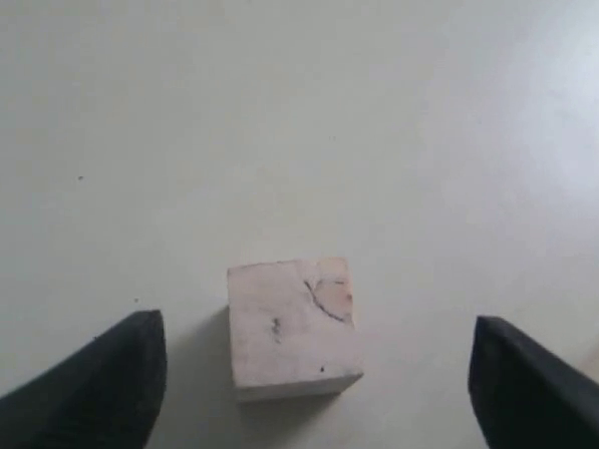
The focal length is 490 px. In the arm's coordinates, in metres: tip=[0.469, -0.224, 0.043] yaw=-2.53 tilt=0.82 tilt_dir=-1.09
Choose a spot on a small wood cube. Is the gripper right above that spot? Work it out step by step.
Small wood cube: at (293, 333)
Spot straight below the gripper: (313, 367)
Offset right in the picture ≈ -0.005 m
Offset up in the picture ≈ 0.010 m
Picture right, in the arm's axes = (cos(yaw), sin(yaw)) = (cos(-2.53), sin(-2.53)) = (-0.819, -0.574)
Picture up, in the arm's axes = (-sin(yaw), cos(yaw)) = (0.574, -0.819)
Move = offset right × picture right + offset up × picture up = -0.005 × (-0.819, -0.574) + 0.010 × (0.574, -0.819) = (0.010, -0.005) m
Target = tip + move = (0.469, -0.224) + (0.010, -0.005) = (0.479, -0.229) m
Length of the move = √(0.010² + (-0.005)²) = 0.011 m
Lined up (within 0.02 m)? 0.011 < 0.02, so yes
